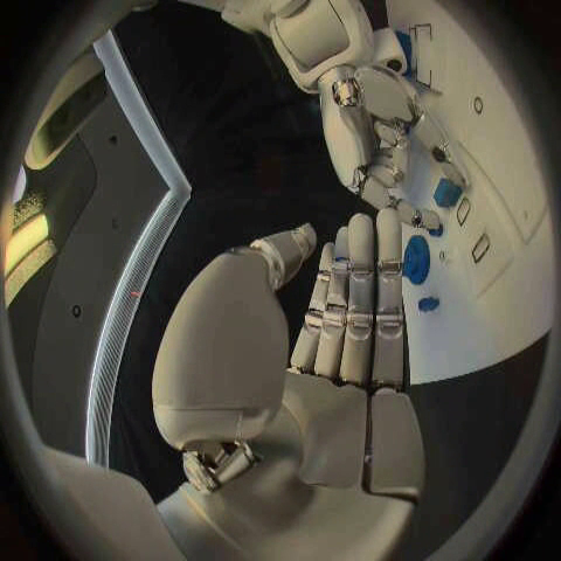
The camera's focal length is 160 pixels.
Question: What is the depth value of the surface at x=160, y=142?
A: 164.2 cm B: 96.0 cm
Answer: B: 96.0 cm

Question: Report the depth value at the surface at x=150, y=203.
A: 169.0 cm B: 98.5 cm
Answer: B: 98.5 cm

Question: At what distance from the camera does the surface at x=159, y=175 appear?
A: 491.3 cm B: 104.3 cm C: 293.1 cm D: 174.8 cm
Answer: B: 104.3 cm

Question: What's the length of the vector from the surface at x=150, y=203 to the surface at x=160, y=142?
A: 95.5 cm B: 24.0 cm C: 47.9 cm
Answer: C: 47.9 cm

